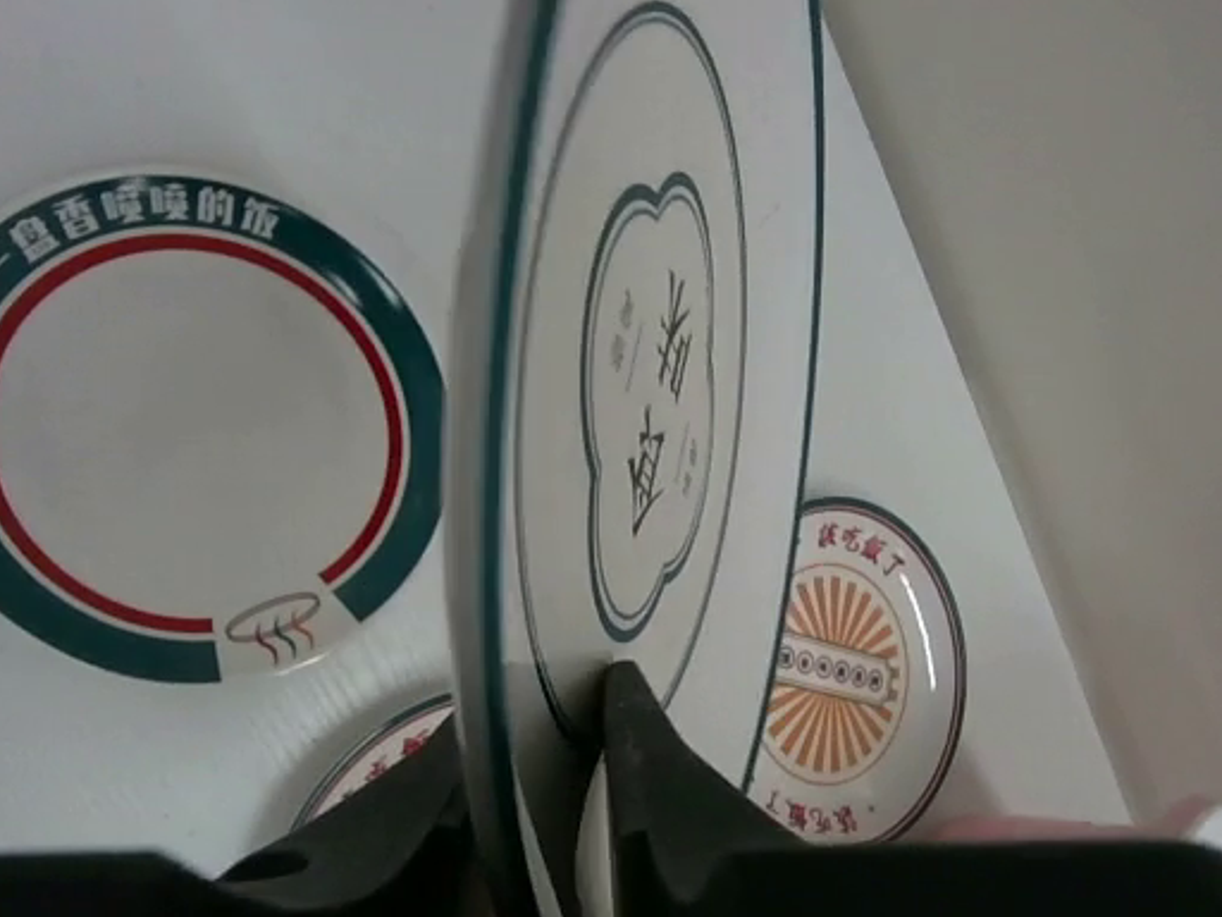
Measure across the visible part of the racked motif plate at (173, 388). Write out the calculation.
Actual span ≈ 17.6 cm
Opposite edges: (171, 175), (171, 679)
Span in pixels = 679 − 175 = 504 px
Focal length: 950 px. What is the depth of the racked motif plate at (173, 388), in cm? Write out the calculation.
Depth = focal length × actual span ÷ span in pixels = 950 × 17.6 ÷ 504 = 33.2 cm
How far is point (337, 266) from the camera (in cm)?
35.8
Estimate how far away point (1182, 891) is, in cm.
3.3
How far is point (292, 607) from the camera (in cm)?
34.8
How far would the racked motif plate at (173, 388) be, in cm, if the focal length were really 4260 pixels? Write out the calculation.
Depth = focal length × actual span ÷ span in pixels = 4260 × 17.6 ÷ 504 = 148.8 cm
